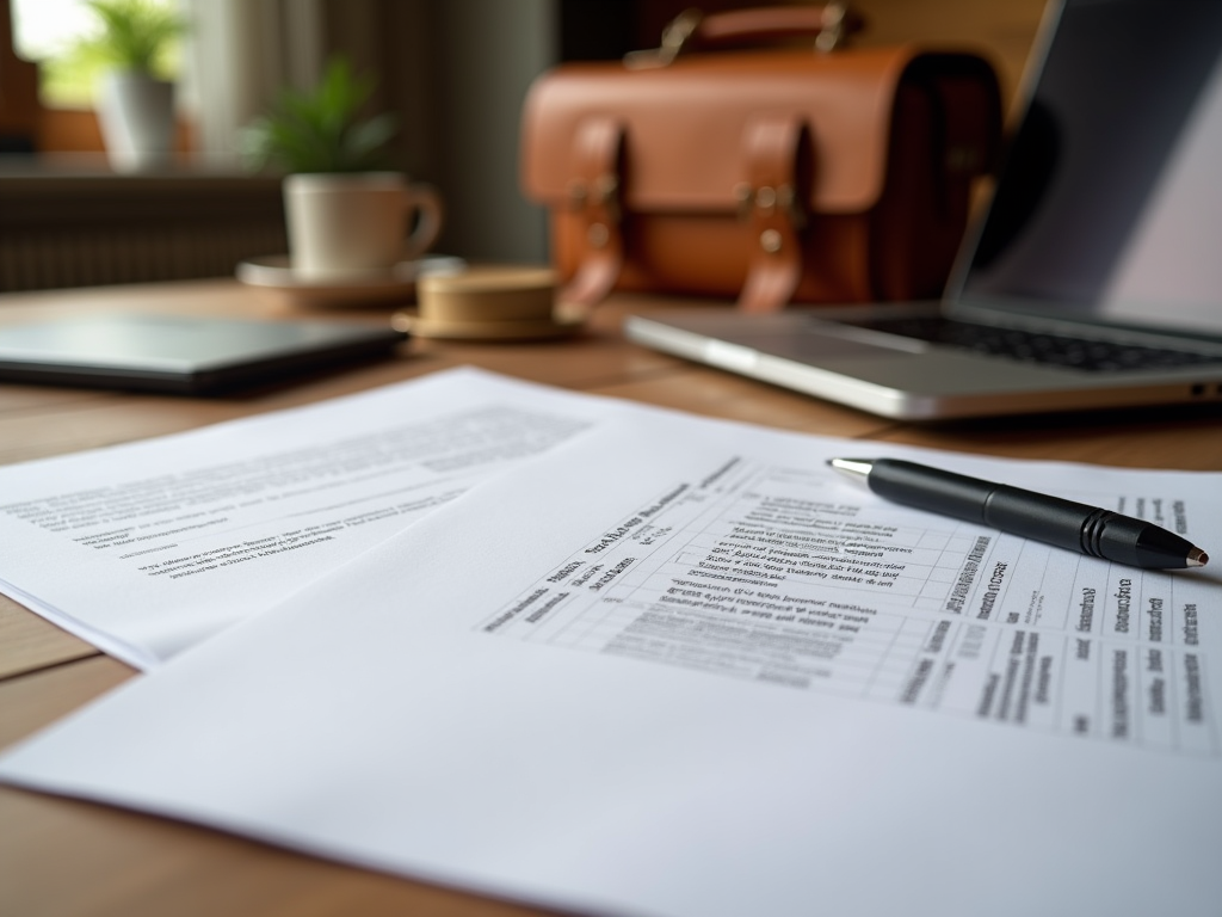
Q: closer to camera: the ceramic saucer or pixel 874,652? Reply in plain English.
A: Pixel 874,652 is nearer the lens.
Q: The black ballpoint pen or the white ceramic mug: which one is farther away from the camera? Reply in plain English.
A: My answer is the white ceramic mug.
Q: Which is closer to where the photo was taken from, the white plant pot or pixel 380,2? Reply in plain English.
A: That would be the white plant pot.
